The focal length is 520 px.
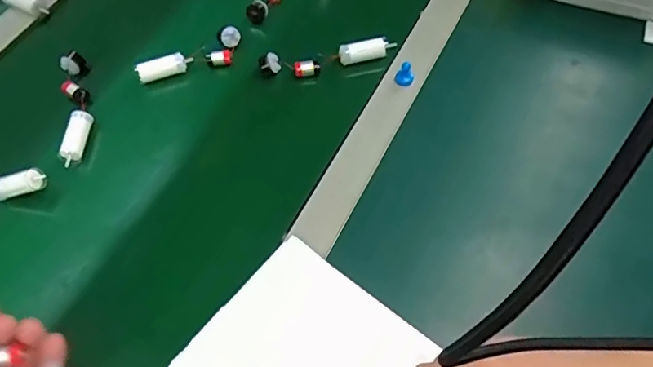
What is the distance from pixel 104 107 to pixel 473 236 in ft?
1.302

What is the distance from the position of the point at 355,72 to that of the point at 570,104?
0.225 m

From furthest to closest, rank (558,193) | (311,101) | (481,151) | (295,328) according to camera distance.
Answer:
(311,101) > (481,151) > (558,193) > (295,328)

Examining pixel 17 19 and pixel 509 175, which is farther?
pixel 17 19

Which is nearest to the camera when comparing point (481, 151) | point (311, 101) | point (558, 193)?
point (558, 193)

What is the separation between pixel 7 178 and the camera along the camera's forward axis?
0.481 meters

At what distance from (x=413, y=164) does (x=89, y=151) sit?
13.35 inches

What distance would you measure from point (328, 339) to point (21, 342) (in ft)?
0.712

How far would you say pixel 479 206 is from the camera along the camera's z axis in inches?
19.04

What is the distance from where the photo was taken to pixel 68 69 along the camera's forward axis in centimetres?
57.3

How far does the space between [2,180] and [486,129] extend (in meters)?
0.472

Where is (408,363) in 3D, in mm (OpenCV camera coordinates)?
(64, 140, 403)

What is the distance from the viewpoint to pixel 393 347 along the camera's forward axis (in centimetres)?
40.8

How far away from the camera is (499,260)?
0.437m

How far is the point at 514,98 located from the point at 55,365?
1.557 ft

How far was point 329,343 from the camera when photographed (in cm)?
41.0

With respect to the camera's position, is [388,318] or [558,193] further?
[558,193]

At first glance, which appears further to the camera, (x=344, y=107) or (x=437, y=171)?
(x=344, y=107)

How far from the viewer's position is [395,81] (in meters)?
0.546

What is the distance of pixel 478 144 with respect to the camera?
1.732ft

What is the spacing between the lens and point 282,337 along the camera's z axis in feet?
1.348

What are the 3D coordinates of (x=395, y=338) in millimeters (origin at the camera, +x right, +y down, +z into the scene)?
(55, 123, 410)

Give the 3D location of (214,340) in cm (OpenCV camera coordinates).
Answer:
(-8.8, 12.4, 40.7)
